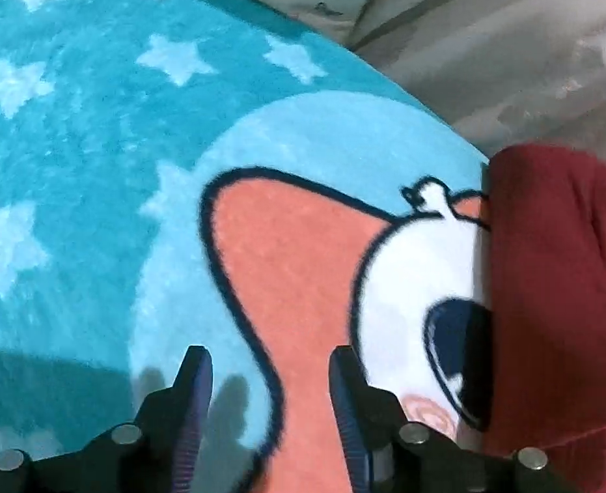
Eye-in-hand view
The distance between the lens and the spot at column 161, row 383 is 6.6 inches.
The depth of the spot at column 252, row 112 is 10.4 inches.
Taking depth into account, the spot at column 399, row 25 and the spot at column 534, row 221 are 9.6 inches apart.
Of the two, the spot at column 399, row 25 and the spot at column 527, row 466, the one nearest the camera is the spot at column 527, row 466.
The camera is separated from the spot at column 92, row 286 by 6.7 inches.
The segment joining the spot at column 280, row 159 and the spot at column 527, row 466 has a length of 8.8 inches.
